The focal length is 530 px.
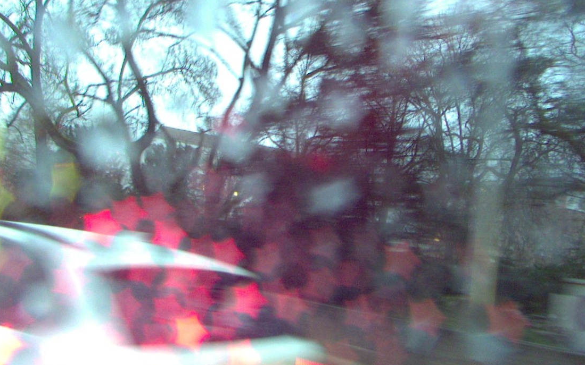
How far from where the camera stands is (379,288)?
824cm

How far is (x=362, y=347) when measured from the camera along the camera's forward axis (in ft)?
21.2

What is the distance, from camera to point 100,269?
84.8 inches

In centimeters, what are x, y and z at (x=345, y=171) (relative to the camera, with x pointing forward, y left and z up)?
(844, -82, 15)

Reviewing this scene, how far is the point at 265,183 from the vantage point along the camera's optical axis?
362 inches

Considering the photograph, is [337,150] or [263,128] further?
[263,128]

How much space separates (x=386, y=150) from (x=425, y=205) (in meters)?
1.10

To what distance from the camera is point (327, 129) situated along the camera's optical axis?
894cm

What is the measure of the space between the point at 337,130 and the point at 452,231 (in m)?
2.42

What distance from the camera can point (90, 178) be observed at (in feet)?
71.0

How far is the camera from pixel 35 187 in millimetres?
13836

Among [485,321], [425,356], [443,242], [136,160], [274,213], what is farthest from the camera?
[136,160]

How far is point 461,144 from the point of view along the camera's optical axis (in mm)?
10355

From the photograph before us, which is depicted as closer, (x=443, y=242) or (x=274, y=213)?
(x=443, y=242)

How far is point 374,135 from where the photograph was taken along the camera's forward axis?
8.92 metres

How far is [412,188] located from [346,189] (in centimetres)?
103

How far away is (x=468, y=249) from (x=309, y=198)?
256cm

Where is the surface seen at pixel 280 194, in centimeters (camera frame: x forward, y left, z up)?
(914, 21, -20)

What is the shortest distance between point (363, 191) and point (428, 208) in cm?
100

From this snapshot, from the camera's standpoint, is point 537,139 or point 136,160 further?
point 136,160

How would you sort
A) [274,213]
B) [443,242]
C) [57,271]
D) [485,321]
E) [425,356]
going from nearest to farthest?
[57,271] < [425,356] < [485,321] < [443,242] < [274,213]

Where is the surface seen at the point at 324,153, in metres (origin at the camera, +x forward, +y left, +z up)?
(8.45, -0.49, 0.42)

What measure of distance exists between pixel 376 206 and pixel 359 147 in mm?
1541
